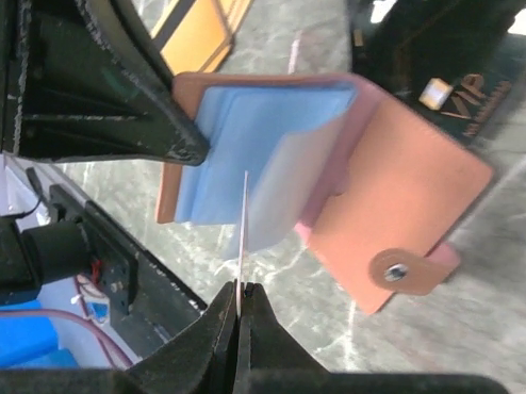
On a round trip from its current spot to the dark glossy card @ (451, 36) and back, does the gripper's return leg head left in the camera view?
Yes.
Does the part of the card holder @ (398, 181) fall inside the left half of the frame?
No.
